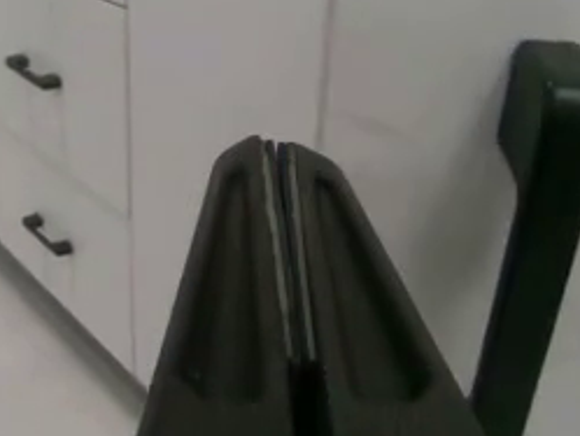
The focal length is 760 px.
What is the distance between the camera and point (387,1) in metres? Roughly is fine. Leave out the unit.
0.46

Measure how far point (117,166) and point (22,280) are from each other. Report lengths in metres. Roughly is fine. Leave out the unit.
0.64

What distance separates point (387,1) from point (59,150) in metres? Roughly is fine. Leave out the unit.
0.52

